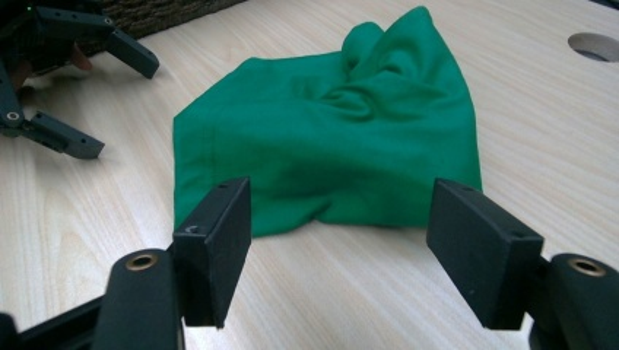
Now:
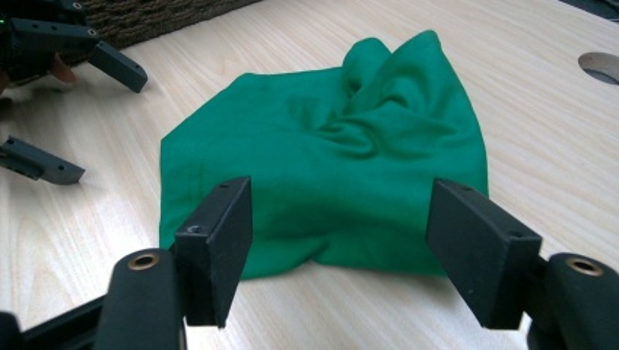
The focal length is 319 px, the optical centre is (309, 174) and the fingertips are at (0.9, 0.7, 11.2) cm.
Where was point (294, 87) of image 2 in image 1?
[297, 69]
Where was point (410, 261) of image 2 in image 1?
[408, 213]
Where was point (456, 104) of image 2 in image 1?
[446, 70]
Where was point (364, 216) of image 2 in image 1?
[363, 171]
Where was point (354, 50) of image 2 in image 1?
[352, 34]
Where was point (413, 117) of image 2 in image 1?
[407, 82]
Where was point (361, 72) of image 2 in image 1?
[358, 51]
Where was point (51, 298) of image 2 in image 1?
[78, 255]
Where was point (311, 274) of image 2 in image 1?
[315, 232]
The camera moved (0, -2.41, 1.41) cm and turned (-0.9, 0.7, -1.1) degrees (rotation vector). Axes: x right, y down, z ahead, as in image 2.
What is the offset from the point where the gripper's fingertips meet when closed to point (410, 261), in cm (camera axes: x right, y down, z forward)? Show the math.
Same point in image 1: (408, 213)
Lens distortion: small
With the camera's turn undone = (408, 213) rotated by (0.9, -0.7, 1.1) degrees = (403, 210)
Shift in y = 210 − 261 = -51 px
Pixels from centre = 210 − 174 = 36 px
Depth = (focal length × move down − pixels from centre × move ahead) / shift = (319 × (-2.41) − 36 × 1.41) / (-51) = (-768.79 − 50.76) / (-51) = -819.55 / (-51) = 16.1 cm
Right of the camera = (x − centre x) × depth / focal length = (410 − 309) × 16.1 / 319 = 5.1 cm
Down from the camera = (y − centre y) × depth / focal length = (261 − 174) × 16.1 / 319 = 4.4 cm
Offset = (right, down, depth) − fingertips = (5.1, 4.4, 16.1) − (0.9, 0.7, 11.2) = (4.2, 3.7, 4.9) cm
Between the fingers? no
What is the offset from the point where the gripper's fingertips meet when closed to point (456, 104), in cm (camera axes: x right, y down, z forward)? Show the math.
Same point in image 1: (446, 70)
Lens distortion: small
With the camera's turn undone = (446, 70) rotated by (0.9, -0.7, 1.1) degrees = (444, 68)
Shift in y = 68 − 104 = -36 px
Pixels from centre = 68 − 174 = -106 px
Depth = (focal length × move down − pixels from centre × move ahead) / shift = (319 × (-2.41) − (-106) × 1.41) / (-36) = (-768.79 − (-149.46)) / (-36) = -619.33 / (-36) = 17.2 cm
Right of the camera = (x − centre x) × depth / focal length = (456 − 309) × 17.2 / 319 = 7.9 cm
Down from the camera = (y − centre y) × depth / focal length = (104 − 174) × 17.2 / 319 = -3.8 cm
Offset = (right, down, depth) − fingertips = (7.9, -3.8, 17.2) − (0.9, 0.7, 11.2) = (7.0, -4.5, 6.0) cm
Between the fingers? no
